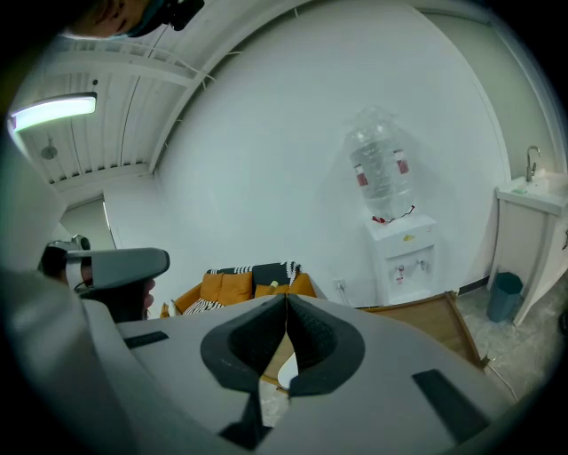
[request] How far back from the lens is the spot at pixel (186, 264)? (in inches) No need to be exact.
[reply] I'd estimate 88 in.
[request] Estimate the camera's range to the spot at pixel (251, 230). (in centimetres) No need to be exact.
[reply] Around 123 cm.
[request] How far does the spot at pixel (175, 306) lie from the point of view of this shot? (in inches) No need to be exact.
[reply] It's about 54 in away.
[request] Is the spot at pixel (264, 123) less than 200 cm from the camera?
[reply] yes
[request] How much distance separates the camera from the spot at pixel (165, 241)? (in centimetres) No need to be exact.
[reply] Estimated at 199 cm.
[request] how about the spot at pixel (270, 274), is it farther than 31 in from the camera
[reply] yes
